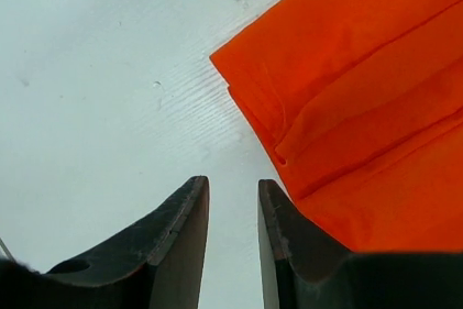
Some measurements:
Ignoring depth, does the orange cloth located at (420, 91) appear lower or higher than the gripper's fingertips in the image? higher
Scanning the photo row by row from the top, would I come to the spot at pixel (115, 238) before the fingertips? no
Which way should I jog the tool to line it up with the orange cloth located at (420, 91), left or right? right
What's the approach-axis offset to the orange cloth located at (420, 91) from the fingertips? about 13 centimeters
